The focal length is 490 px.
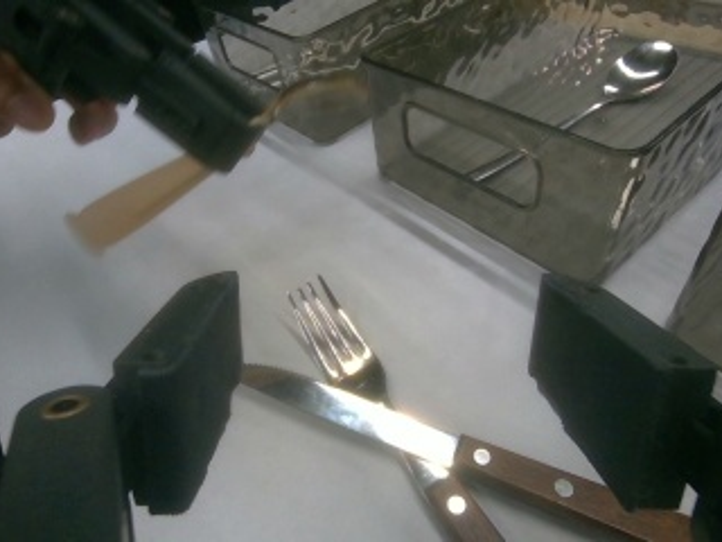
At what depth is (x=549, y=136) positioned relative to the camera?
0.195 metres

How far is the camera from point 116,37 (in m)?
0.154

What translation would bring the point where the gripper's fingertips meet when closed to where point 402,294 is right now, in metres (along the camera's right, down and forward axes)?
(0.016, 0.005, 0.133)

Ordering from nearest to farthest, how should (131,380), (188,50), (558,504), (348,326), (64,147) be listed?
(131,380) < (558,504) < (188,50) < (348,326) < (64,147)

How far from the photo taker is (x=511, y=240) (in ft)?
0.819

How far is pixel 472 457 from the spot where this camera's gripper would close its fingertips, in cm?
9.3

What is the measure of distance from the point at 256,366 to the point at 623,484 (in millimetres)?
165

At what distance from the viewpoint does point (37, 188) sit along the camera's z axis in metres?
0.358

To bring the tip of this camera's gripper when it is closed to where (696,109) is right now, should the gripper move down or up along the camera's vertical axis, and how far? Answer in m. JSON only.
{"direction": "up", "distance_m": 0.069}

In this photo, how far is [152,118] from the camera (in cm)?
17.4

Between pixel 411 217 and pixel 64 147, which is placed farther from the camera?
pixel 64 147

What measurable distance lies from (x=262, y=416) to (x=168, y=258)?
5.01 inches

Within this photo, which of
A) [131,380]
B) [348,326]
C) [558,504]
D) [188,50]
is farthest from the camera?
[348,326]

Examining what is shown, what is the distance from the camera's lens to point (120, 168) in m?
0.362

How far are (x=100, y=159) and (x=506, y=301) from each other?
32.3 centimetres

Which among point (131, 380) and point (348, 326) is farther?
point (348, 326)

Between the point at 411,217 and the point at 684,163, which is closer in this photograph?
the point at 684,163

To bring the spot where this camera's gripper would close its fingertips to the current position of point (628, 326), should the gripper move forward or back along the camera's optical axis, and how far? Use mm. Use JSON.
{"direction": "back", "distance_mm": 37}

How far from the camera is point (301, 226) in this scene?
29.0 centimetres

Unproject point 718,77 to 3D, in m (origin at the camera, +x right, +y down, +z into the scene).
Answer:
(0.242, -0.131, 0.340)

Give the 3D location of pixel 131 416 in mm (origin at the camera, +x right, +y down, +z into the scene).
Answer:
(-32, 20, 67)

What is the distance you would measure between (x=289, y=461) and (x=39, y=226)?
0.835ft

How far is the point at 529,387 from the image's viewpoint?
204 mm

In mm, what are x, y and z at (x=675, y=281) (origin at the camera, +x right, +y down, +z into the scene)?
(146, 5, 232)

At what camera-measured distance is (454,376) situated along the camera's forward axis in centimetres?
21.2

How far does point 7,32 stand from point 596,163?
202mm
